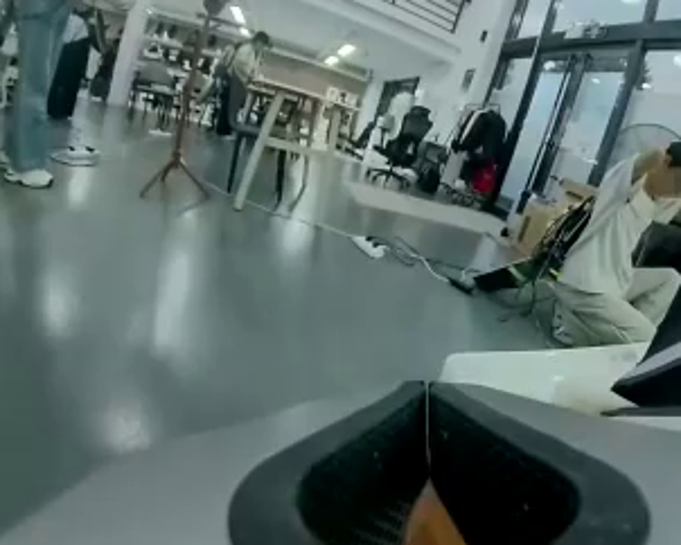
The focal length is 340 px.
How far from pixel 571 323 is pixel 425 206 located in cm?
242.9

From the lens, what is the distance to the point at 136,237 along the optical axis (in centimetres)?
139.6

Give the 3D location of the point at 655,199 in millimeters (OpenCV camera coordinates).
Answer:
(1277, -264, 1003)

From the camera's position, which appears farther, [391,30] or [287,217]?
[391,30]

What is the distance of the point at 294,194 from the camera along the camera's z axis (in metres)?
2.613

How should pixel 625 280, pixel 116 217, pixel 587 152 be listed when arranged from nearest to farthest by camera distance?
pixel 625 280 → pixel 116 217 → pixel 587 152

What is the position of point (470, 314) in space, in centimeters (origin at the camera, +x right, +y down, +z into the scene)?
(58.2, 20.4, 149.4)

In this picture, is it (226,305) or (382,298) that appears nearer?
(226,305)

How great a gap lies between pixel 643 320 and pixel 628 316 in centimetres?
6.7

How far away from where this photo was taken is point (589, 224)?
121.9 centimetres

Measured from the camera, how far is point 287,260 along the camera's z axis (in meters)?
1.582

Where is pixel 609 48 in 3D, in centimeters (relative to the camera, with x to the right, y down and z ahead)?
(281.8, -239.3, 241.7)

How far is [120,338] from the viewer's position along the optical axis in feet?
2.941

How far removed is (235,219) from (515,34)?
196.21 inches

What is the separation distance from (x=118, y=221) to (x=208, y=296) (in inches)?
26.91

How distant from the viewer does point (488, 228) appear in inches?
130.35

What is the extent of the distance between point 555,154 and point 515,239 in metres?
1.453

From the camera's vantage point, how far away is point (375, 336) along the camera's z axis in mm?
1202

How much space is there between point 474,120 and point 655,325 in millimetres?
3586

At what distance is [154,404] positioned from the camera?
75.6 centimetres

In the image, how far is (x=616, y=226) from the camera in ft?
3.694

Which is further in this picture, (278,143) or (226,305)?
(278,143)

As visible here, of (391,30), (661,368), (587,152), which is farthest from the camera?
(391,30)
